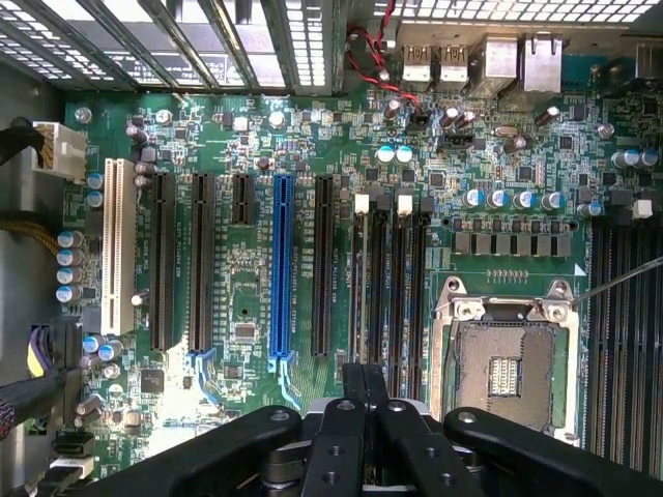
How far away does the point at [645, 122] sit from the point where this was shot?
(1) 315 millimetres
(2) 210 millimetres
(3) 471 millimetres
2
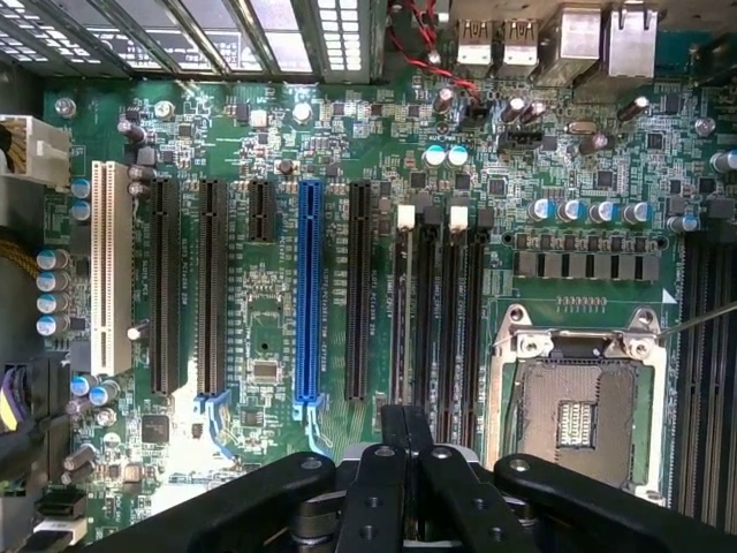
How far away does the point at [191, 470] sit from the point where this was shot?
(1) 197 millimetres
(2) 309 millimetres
1
